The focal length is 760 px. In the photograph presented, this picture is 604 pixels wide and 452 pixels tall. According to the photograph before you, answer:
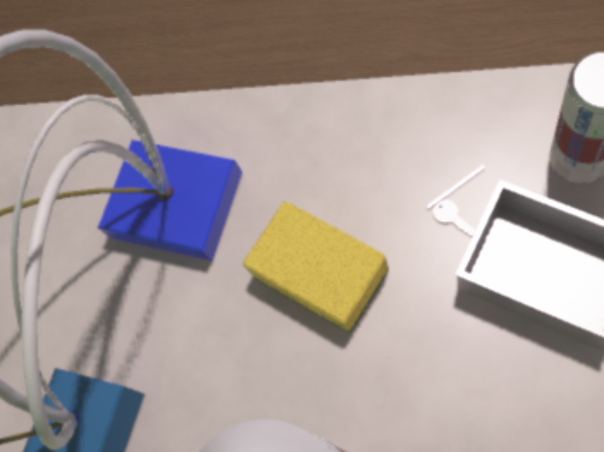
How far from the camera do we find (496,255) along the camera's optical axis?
64.7 centimetres

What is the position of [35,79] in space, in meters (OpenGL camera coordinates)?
(-0.659, 0.365, -1.970)

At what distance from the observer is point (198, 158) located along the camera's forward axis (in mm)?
705

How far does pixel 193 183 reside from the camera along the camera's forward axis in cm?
69.8

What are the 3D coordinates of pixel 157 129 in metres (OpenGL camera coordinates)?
(-0.139, 0.094, -0.762)

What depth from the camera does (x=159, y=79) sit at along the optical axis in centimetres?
189.9

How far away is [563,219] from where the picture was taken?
624 millimetres

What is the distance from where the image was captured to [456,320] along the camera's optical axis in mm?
637

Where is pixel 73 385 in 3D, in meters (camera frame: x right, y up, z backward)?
(-0.184, -0.130, -0.634)

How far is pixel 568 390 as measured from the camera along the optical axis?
59.9 cm

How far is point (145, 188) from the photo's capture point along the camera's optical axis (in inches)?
27.77

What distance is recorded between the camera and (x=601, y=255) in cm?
62.9

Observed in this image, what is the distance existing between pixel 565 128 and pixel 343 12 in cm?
135.5
